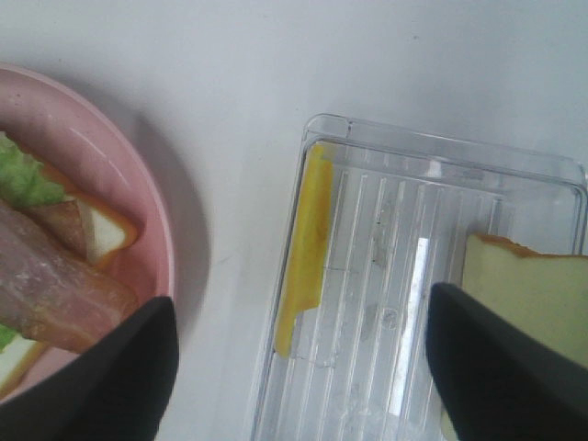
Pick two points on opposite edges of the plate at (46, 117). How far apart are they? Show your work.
Actual span: about 12.6 cm
Edge pixels: (11, 65), (175, 280)
Apparent span = sqrt((175 - 11)^2 + (280 - 65)^2) = 270 px
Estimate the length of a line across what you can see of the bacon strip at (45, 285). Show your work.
Actual span: about 4.1 cm
Edge pixels: (16, 328), (69, 252)
Apparent span = sqrt((69 - 16)^2 + (328 - 252)^2) = 93 px
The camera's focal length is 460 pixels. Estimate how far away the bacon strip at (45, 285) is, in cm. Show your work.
Distance from the camera = focal length * actual span / apparent span = 460 * 4.1 / 93 = 20.3 cm
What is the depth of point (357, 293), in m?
0.256
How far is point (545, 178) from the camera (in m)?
0.262
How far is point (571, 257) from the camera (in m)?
0.189
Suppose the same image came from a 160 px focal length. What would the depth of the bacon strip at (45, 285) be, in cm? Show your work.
Distance from the camera = focal length * actual span / apparent span = 160 * 4.1 / 93 = 7.1 cm
